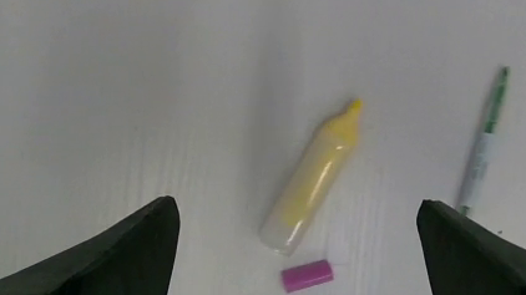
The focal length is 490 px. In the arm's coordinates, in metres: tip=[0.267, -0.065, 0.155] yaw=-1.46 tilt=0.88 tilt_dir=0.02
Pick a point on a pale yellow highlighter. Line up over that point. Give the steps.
Pale yellow highlighter: at (334, 142)
Going straight down, the gripper lands at: (279, 183)
Gap right in the picture ≈ 0.032 m
Gap up in the picture ≈ 0.026 m
Picture right, in the arm's axes = (cos(yaw), sin(yaw)) = (cos(-1.46), sin(-1.46)) = (0.111, -0.994)
Picture up, in the arm's axes = (-sin(yaw), cos(yaw)) = (0.994, 0.111)
Move = gap right × picture right + gap up × picture up = 0.032 × (0.111, -0.994) + 0.026 × (0.994, 0.111) = (0.029, -0.029) m
Target = tip + move = (0.267, -0.065) + (0.029, -0.029) = (0.296, -0.094) m
Distance to move = √(0.029² + (-0.029)²) = 0.041 m
Lined up before moving (within 0.02 m)? 0.041 ≥ 0.02, so no
